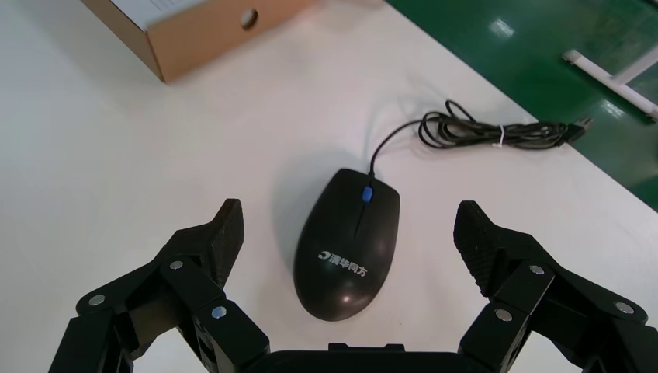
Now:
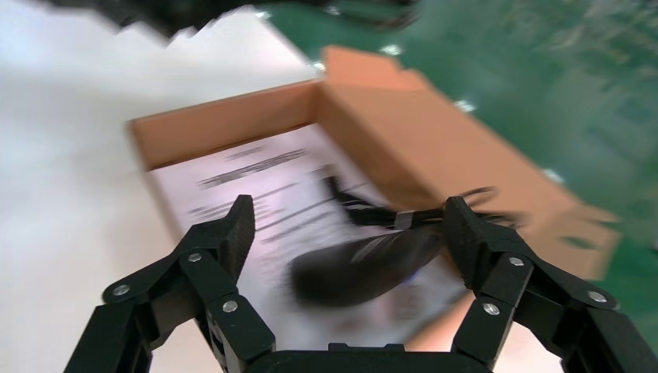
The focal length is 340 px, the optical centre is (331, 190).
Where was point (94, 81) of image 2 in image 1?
out of view
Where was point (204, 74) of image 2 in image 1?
out of view
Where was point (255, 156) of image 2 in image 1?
out of view
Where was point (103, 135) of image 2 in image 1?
out of view
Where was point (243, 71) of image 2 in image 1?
out of view
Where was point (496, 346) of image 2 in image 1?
on the gripper
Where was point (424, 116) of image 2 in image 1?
out of view
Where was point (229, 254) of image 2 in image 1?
on the gripper
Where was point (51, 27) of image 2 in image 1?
out of view
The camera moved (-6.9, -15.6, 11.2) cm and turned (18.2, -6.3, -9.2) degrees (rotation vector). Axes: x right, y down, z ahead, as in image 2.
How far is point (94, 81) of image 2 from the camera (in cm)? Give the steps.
Same point in image 1: out of view, so can't triangulate
Depth ≈ 33.1 cm
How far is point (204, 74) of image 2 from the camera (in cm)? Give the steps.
Same point in image 1: out of view, so can't triangulate
Depth ≈ 38.4 cm
